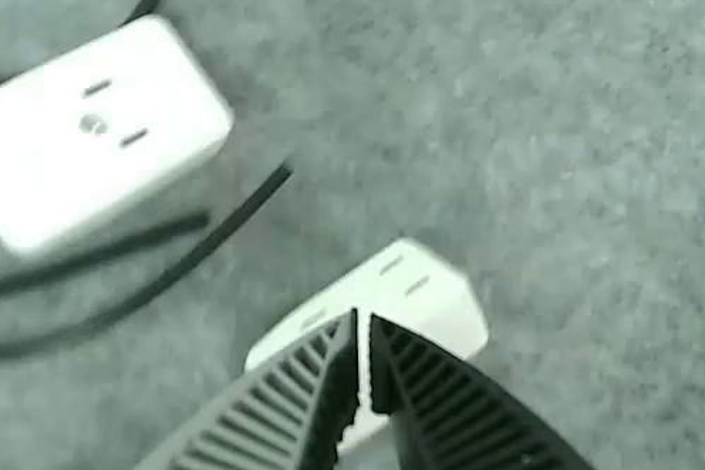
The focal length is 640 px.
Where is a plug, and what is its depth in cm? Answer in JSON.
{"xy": [97, 128], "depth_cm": 12.9}
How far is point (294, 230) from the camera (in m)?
0.162
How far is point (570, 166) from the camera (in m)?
0.195
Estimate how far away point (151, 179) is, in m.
0.131
